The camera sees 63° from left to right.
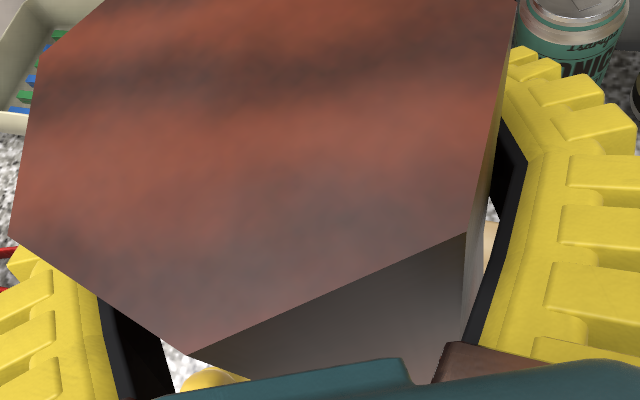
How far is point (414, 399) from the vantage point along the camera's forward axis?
0.05 m

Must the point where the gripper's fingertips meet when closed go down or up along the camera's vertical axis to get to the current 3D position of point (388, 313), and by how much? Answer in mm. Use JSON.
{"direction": "down", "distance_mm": 31}

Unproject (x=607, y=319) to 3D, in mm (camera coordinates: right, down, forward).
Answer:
(34, 14, 62)

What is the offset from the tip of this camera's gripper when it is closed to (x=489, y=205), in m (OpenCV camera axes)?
(0.133, 0.019, 0.270)

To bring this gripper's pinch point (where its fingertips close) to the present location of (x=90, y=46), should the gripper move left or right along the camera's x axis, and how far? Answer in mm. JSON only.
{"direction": "left", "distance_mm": 38}

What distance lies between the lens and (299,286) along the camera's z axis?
6.2cm

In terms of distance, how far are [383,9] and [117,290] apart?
0.06m

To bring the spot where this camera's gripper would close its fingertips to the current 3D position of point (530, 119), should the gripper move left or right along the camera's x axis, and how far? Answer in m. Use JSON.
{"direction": "right", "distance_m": 0.040}

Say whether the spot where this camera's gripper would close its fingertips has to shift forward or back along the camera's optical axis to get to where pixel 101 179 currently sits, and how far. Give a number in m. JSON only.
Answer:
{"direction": "back", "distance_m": 0.063}

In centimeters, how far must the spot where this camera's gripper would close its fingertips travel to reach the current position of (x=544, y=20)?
26.0

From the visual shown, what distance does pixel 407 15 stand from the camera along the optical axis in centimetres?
7.7

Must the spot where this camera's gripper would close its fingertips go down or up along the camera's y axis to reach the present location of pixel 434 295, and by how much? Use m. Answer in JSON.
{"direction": "down", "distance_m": 0.029}

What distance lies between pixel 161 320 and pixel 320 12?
0.168 ft

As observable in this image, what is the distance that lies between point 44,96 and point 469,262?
0.249 ft

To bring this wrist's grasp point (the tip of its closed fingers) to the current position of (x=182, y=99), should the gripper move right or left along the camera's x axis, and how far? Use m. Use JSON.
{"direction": "left", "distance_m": 0.019}

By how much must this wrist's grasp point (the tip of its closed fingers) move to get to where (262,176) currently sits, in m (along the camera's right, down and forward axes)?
(-0.006, 0.011, -0.069)

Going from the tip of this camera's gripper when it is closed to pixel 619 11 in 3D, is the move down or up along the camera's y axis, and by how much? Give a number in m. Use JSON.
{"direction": "up", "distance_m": 0.102}

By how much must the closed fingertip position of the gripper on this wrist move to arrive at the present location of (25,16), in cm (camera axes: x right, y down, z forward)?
(-32.4, -18.9, 44.3)

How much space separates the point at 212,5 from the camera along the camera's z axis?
8.9 cm

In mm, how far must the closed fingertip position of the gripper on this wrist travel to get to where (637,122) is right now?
372
